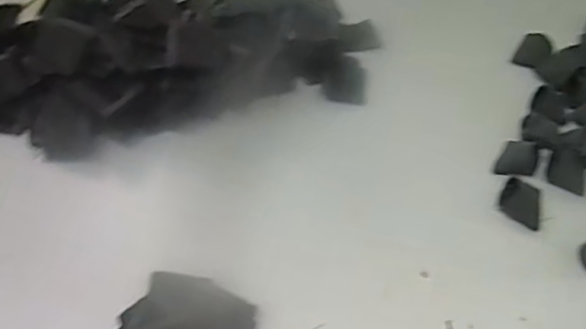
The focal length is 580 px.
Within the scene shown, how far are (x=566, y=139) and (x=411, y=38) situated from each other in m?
0.208

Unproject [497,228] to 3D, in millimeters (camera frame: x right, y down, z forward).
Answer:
(176, 55, 491)

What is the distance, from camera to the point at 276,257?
0.467 metres

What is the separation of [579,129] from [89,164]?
45.5cm

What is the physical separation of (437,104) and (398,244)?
179 mm

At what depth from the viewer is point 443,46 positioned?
64.6cm

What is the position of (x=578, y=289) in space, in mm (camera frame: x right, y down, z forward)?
(230, 100, 455)

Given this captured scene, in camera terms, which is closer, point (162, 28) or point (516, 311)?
point (516, 311)

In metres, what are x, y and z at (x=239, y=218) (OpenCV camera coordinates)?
(-0.045, 0.047, 0.502)

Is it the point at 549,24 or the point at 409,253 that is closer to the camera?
the point at 409,253

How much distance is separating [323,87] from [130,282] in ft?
0.882

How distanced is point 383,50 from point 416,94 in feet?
0.239

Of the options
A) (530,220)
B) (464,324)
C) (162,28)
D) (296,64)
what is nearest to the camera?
(464,324)

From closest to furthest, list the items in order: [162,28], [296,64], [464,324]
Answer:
1. [464,324]
2. [162,28]
3. [296,64]

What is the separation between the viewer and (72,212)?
511 millimetres

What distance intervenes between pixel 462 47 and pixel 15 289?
499 millimetres

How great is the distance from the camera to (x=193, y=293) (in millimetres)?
434

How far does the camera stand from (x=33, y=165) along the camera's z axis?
1.767 ft

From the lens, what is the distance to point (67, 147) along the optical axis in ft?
1.741

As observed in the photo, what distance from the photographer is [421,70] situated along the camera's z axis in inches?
24.30

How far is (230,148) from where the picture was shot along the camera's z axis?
0.560 metres

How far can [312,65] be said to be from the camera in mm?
608
